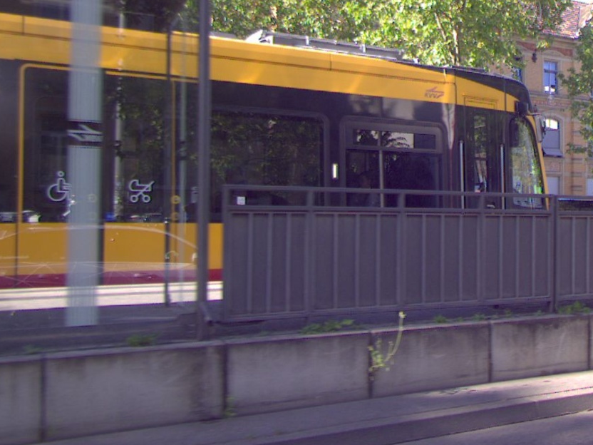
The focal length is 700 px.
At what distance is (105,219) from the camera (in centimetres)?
817

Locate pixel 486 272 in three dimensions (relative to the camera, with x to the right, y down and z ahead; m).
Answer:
(1.47, 0.38, 5.30)

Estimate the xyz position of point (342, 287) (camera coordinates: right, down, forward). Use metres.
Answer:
(0.34, 0.44, 5.08)

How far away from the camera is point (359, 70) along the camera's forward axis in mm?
9053

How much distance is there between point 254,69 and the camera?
862 cm

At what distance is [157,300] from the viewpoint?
212 inches

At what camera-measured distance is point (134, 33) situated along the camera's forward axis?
8.19 m

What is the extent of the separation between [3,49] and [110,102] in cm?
254

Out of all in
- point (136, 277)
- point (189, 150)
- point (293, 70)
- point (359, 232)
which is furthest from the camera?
point (293, 70)

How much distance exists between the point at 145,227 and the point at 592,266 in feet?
16.0

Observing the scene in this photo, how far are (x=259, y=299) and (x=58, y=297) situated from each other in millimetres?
1611

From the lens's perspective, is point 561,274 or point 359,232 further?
point 561,274

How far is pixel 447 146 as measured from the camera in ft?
30.8

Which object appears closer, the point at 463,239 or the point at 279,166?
the point at 279,166

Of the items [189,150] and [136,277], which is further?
[136,277]

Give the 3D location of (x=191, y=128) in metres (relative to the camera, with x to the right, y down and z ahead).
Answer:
(-0.64, -0.58, 4.70)

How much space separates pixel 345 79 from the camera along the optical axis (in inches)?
354

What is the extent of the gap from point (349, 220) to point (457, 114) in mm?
6945

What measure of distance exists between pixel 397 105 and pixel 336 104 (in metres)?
0.83

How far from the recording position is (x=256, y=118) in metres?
11.1

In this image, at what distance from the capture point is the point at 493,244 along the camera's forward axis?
543 cm

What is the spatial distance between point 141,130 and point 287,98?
1.70 metres

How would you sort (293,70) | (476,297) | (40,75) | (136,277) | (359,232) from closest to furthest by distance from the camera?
(359,232) < (476,297) < (136,277) < (40,75) < (293,70)
